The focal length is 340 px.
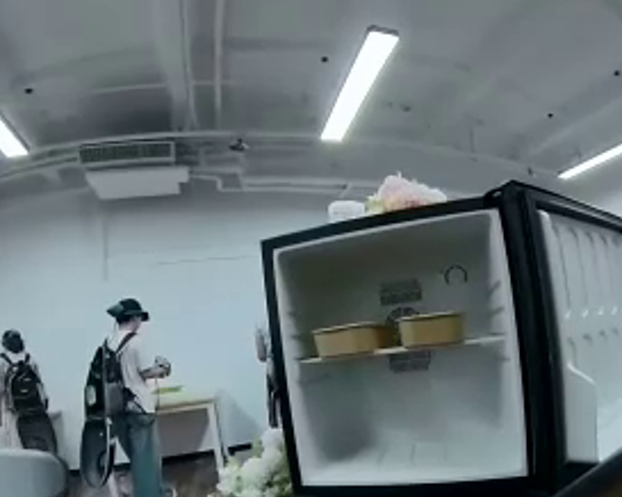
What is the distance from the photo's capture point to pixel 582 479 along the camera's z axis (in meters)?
0.376

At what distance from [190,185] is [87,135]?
49.35 inches

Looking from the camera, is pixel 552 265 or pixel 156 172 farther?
pixel 156 172

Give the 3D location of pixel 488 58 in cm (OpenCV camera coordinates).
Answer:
(171.2, -206.7, 325.5)

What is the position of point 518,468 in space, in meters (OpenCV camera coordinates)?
(0.312, 0.318, 0.382)

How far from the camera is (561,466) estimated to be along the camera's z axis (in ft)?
1.089

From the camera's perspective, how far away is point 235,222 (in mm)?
4092

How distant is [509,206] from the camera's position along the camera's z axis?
1.500 ft

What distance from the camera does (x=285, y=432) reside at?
53.6 cm

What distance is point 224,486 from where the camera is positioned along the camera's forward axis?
0.554 meters

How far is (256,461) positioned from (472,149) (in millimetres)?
5064

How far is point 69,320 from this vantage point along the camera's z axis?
343.4 centimetres

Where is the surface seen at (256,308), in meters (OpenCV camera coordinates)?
(-0.617, 0.652, 3.820)

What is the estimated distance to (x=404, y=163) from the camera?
4392 millimetres

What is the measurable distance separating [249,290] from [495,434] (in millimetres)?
3501

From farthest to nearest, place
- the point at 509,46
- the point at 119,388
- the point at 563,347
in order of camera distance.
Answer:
1. the point at 509,46
2. the point at 119,388
3. the point at 563,347

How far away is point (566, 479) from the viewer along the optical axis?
0.329 metres

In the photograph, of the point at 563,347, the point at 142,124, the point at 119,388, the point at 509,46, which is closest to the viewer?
the point at 563,347

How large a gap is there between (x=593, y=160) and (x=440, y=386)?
489.0 cm

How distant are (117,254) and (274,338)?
3.823 metres

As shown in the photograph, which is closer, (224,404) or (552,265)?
(552,265)

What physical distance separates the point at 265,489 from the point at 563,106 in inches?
201.81
